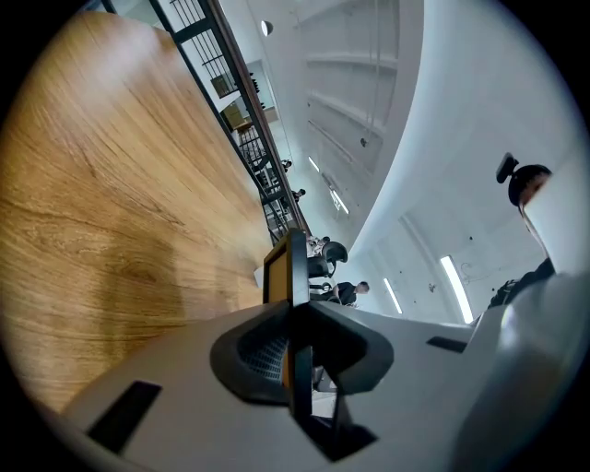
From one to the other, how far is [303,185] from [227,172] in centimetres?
575.4

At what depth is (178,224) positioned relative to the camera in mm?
172

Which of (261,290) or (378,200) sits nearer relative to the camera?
(261,290)

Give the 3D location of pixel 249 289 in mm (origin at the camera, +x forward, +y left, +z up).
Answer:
(315, 113, -135)

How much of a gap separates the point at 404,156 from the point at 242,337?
1953 mm

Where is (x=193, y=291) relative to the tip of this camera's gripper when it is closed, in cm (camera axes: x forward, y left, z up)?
(4.6, 14.8, -2.5)

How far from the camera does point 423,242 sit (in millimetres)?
2359

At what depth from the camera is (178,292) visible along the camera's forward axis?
0.133m

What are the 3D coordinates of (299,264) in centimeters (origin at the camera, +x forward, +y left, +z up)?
(10.9, -0.3, -2.4)

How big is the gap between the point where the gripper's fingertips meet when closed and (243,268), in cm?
26.7

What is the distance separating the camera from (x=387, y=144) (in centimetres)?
118.1

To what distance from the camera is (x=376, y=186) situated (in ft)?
5.710

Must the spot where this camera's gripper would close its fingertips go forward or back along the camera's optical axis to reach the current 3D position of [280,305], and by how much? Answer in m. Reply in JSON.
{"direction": "back", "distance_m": 0.018}

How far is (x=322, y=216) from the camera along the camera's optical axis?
5668mm

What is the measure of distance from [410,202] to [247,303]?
337.3 centimetres

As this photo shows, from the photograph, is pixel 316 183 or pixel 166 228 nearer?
pixel 166 228

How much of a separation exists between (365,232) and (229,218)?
335.0 cm

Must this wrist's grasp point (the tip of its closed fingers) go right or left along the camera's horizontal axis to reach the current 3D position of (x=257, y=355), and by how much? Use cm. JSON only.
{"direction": "left", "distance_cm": 3.0}

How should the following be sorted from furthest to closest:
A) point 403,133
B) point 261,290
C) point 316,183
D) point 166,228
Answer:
point 316,183 > point 403,133 > point 261,290 > point 166,228

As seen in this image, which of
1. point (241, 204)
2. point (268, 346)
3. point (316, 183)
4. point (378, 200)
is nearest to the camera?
point (268, 346)

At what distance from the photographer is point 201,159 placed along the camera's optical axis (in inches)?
11.46

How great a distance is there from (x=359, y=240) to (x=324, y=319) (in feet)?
12.501

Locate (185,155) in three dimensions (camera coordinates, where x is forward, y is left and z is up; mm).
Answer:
(226, 235, 170)

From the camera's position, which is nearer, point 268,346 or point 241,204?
point 268,346

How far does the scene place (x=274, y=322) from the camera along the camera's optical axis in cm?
8.0

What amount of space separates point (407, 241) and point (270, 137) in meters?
3.764

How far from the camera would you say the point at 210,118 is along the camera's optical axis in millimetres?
413
